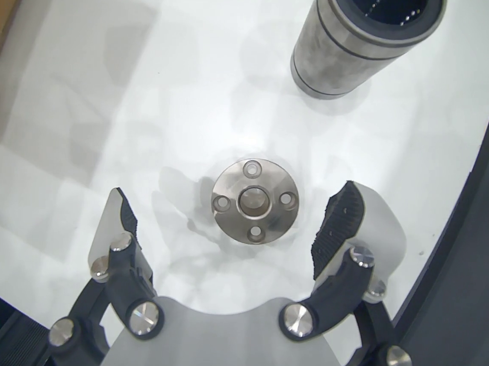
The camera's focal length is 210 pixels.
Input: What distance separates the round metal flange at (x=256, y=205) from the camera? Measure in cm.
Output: 12.9 centimeters.
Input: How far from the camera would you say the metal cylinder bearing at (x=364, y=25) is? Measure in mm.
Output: 73 millimeters.
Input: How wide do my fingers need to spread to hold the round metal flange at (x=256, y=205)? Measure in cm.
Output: 5.6 centimeters.
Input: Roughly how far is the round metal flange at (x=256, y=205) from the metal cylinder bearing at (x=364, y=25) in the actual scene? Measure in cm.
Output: 10.1 centimeters.
